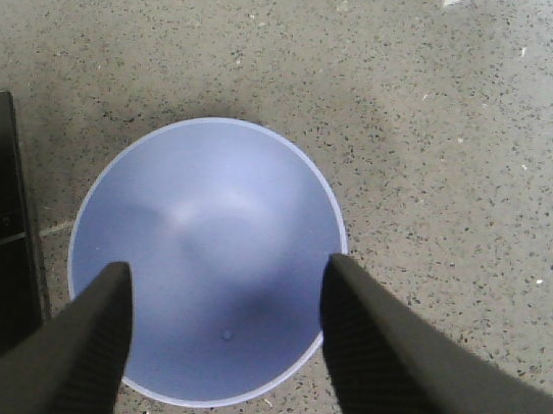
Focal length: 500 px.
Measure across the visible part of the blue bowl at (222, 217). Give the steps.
True span ≈ 15.0 cm
Edges: (137, 141), (285, 377)
Span in the image = √((285 − 137)² + (377 − 141)²) = 279 px
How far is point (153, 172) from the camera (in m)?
0.31
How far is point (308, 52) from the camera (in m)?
0.38
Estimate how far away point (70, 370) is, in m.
0.07
